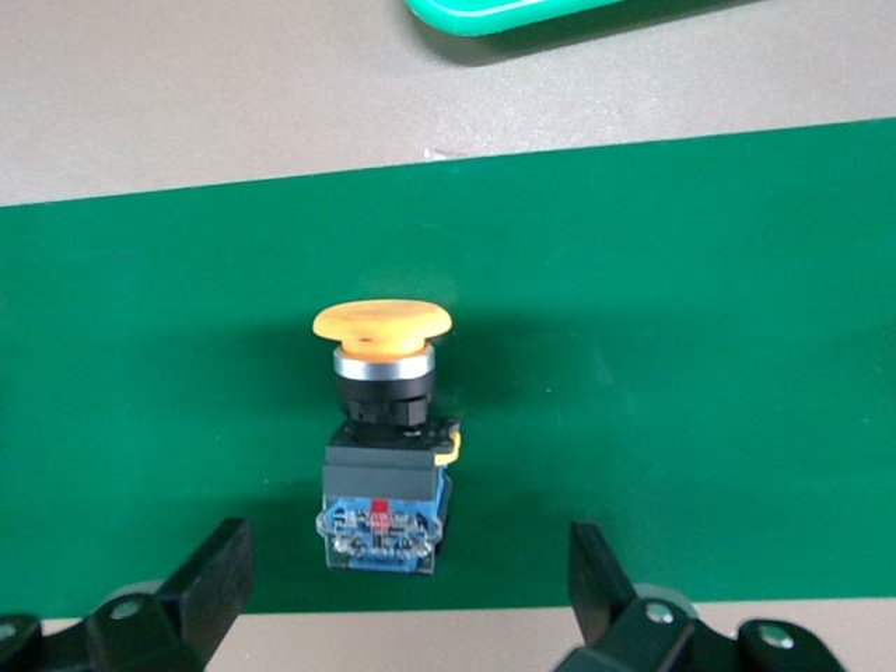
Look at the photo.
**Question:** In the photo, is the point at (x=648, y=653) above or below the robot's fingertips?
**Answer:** below

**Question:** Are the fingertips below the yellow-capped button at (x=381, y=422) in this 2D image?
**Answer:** yes

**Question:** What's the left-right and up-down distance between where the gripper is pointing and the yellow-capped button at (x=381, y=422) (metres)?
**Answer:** 0.008 m to the left / 0.038 m up

